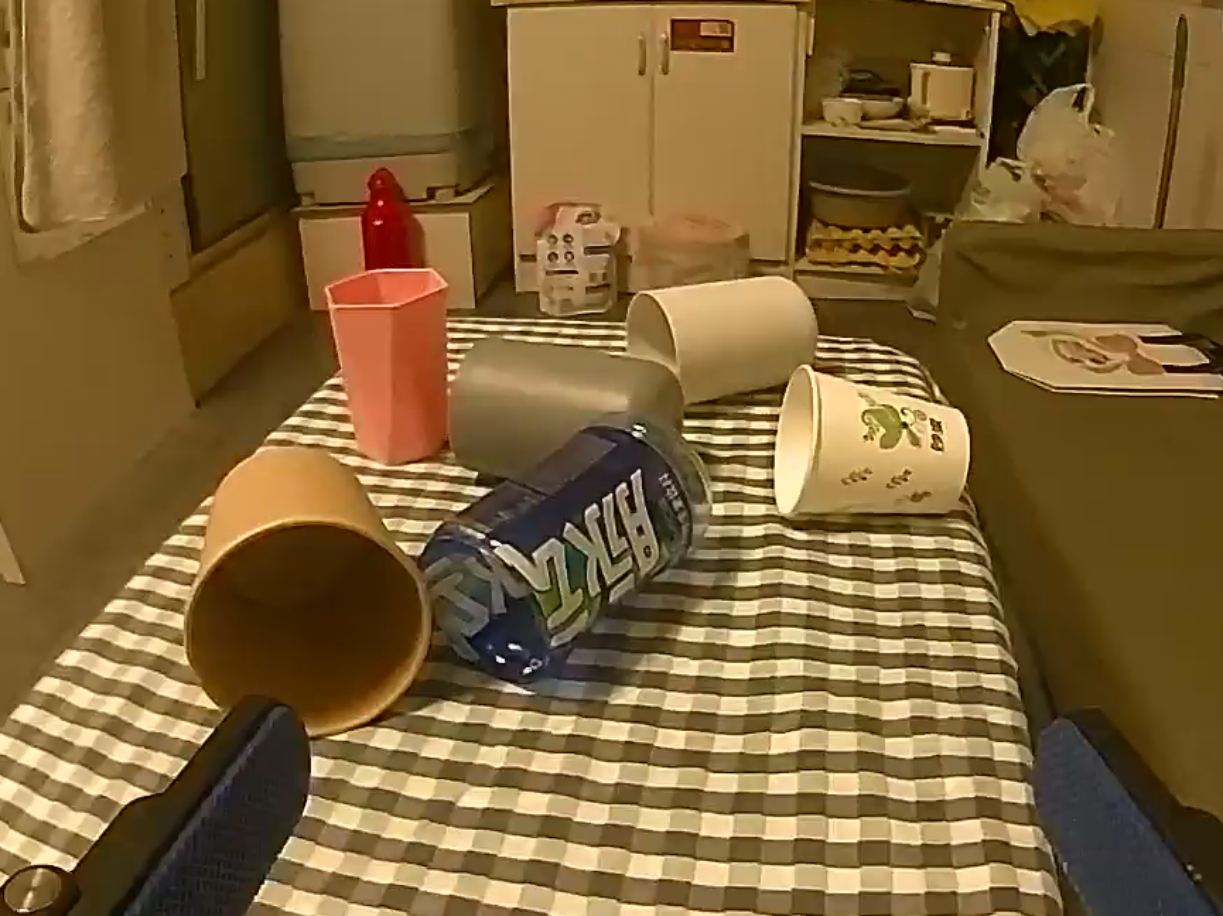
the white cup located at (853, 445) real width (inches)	2.3
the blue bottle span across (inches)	2.4
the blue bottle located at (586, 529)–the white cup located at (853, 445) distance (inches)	5.4
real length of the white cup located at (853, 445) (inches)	3.8
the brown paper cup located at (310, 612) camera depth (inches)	13.5
